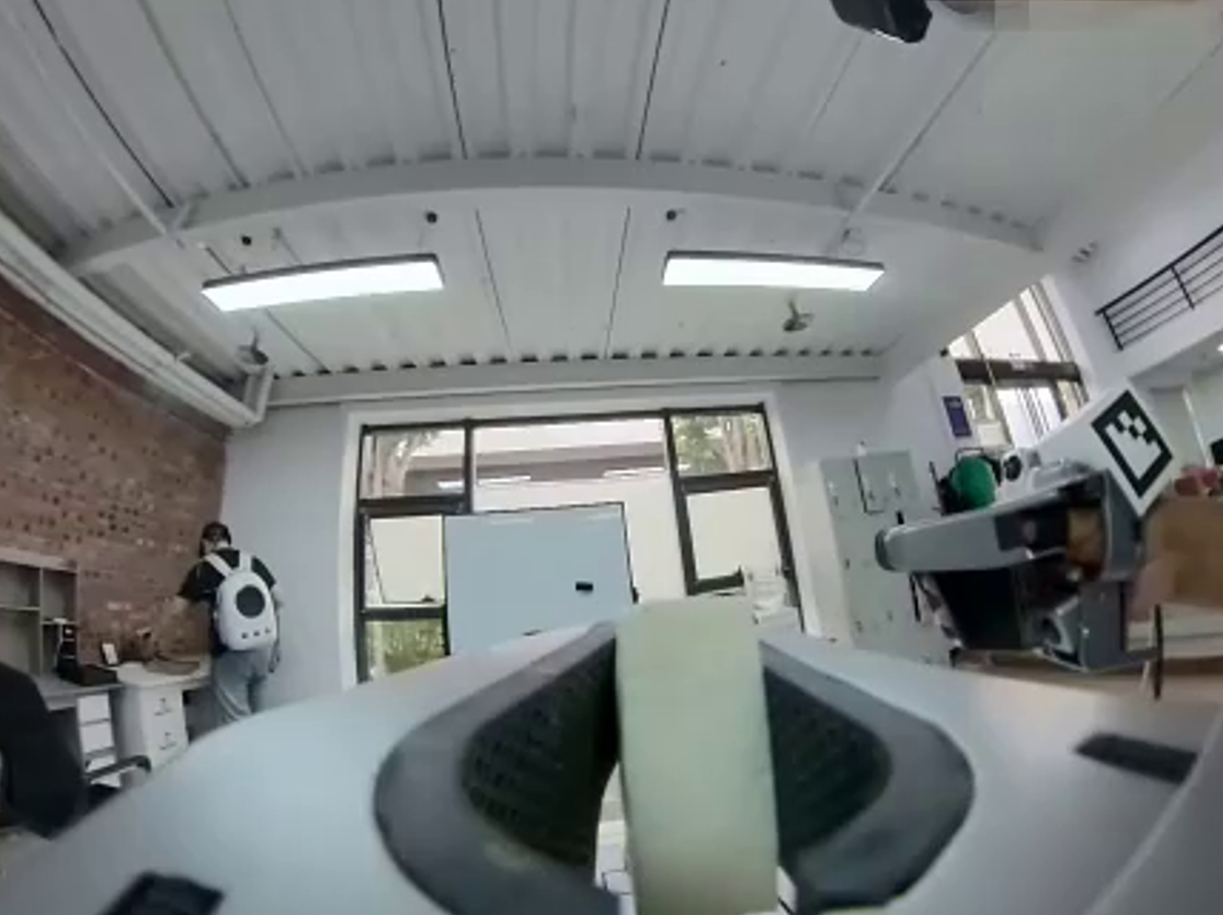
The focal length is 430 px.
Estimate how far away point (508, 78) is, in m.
1.278
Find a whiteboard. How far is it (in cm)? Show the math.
Location: (534, 577)
Opposite edges: (446, 585), (628, 570)
Size in the image = √((628 - 446)² + (585 - 570)²) = 183 px
Actual size ≈ 117.2 cm
Distance = focal length · actual size / size in the image = 430 · 117.2 / 183 = 275.4 cm
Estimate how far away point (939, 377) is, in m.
4.231
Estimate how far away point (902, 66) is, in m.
1.313
